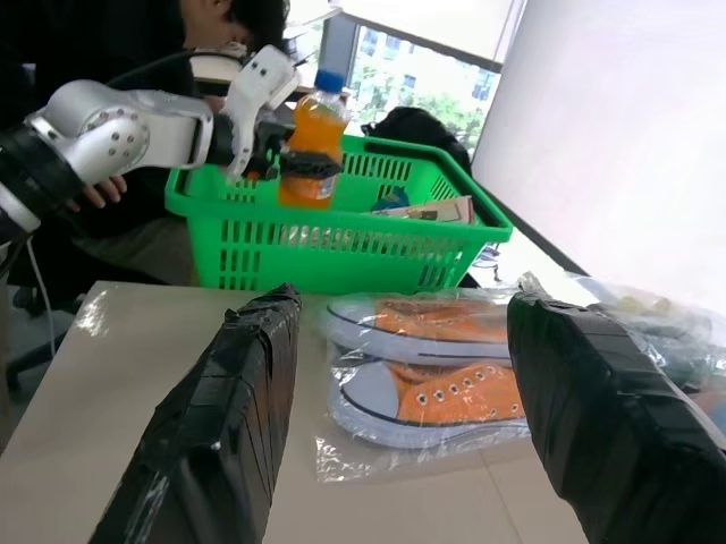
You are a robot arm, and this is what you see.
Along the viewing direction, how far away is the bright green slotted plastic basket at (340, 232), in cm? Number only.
50.9
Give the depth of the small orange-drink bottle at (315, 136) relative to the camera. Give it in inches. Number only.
19.3
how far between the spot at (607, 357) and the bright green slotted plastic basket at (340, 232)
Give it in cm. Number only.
45.1
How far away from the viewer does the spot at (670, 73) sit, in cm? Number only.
81.7
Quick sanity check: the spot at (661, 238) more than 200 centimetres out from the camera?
no
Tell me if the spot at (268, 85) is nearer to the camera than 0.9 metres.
yes
